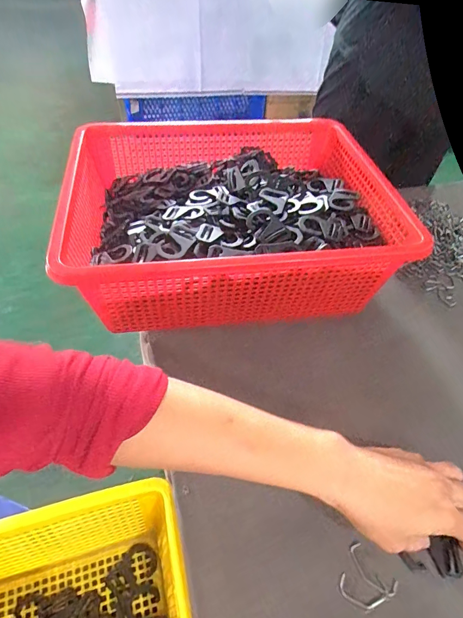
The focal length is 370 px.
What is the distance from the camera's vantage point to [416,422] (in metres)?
0.402

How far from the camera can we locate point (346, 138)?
566mm

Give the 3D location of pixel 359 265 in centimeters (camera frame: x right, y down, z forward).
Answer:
(13.5, -4.6, 39.7)

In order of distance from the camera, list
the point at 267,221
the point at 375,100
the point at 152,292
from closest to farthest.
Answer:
the point at 152,292
the point at 267,221
the point at 375,100

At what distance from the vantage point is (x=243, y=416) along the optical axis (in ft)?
0.891

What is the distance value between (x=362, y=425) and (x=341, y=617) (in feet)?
0.564

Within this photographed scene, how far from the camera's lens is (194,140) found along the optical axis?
0.573 metres

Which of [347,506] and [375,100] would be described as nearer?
[347,506]

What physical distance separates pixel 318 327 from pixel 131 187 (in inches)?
13.55

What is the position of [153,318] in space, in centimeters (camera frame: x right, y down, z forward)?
(-8.7, 1.1, 42.3)

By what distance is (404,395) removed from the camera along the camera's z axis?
422mm

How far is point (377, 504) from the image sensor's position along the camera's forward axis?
263 millimetres

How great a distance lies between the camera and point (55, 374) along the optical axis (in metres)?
0.240

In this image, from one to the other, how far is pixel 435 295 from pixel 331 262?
0.231 meters

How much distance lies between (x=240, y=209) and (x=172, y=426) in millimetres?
292

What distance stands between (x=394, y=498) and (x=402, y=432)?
0.150m

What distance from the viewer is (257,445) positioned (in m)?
0.258

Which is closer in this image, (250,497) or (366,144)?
(250,497)

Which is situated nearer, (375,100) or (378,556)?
(378,556)

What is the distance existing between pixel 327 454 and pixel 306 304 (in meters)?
0.212

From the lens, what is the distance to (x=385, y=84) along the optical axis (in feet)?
2.023

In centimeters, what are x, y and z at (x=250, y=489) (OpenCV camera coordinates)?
(1.8, 16.5, 34.4)

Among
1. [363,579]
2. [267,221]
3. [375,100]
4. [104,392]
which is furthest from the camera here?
[375,100]
